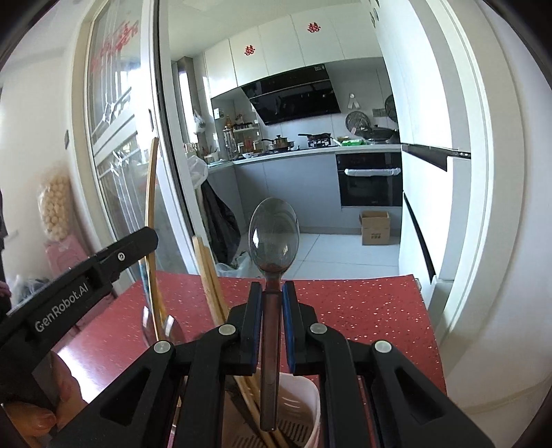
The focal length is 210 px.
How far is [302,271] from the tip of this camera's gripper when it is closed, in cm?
138.2

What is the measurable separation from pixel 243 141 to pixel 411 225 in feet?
6.832

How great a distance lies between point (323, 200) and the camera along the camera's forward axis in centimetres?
179.7

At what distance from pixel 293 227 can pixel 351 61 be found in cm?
203.9

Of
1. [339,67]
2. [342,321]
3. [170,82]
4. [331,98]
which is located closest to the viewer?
[342,321]

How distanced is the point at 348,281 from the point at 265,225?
0.354m

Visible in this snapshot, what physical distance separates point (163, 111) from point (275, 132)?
78.07 inches

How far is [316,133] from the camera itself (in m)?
2.014

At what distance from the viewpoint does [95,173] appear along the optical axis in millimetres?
752

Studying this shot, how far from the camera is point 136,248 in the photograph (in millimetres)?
118

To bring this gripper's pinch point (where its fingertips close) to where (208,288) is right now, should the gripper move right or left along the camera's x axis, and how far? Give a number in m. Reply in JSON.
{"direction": "left", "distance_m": 0.047}

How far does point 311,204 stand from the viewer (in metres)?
1.868

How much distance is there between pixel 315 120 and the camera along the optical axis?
6.410 ft

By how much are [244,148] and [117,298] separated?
7.147 feet

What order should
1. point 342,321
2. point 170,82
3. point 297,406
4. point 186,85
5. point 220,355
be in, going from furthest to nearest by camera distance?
point 186,85 → point 170,82 → point 342,321 → point 297,406 → point 220,355

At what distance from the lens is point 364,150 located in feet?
4.772

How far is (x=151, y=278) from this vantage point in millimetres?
137

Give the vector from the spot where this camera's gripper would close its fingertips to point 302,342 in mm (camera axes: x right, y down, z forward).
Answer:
(11, 3, -59)

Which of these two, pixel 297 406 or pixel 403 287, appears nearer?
pixel 297 406

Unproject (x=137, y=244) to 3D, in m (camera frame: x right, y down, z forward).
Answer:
(-0.087, 0.006, 0.120)

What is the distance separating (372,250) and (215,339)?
5.444ft

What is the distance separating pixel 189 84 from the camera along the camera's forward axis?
1.900 metres

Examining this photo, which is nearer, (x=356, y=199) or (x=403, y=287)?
(x=403, y=287)

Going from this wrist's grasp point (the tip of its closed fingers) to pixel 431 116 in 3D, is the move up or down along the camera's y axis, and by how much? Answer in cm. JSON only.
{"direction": "up", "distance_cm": 31.4}

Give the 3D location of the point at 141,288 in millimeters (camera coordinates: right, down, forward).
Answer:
(-377, 157, 526)

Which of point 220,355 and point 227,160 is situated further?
point 227,160

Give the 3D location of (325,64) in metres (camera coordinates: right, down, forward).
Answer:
(0.491, -1.506, 1.365)
